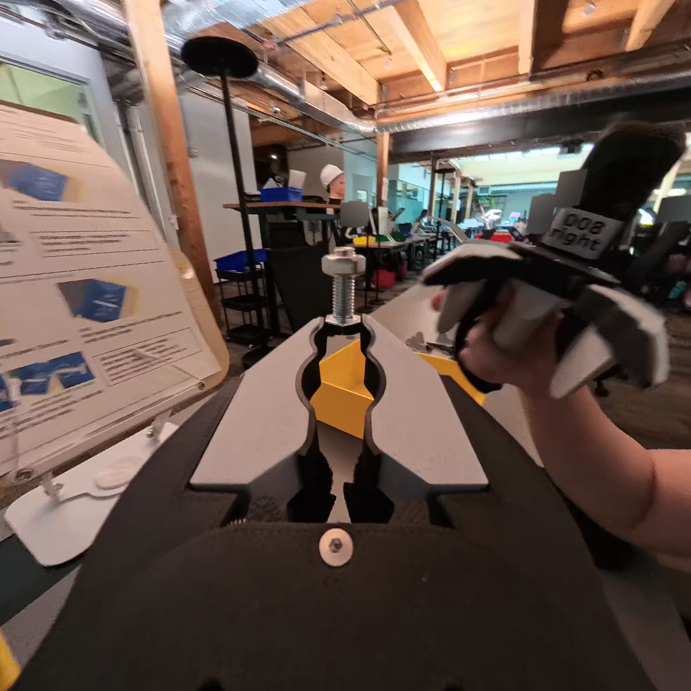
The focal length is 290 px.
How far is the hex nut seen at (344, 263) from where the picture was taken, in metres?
Roughly 0.121 metres
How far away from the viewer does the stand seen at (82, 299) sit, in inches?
Roughly 13.5 inches
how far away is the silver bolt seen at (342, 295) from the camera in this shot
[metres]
Roughly 0.128 metres
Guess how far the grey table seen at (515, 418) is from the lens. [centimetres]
Roughly 57.8 centimetres
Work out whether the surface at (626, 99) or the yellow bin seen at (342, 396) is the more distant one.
The surface at (626, 99)
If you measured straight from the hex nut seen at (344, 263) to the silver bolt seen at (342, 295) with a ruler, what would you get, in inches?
Roughly 0.5 inches
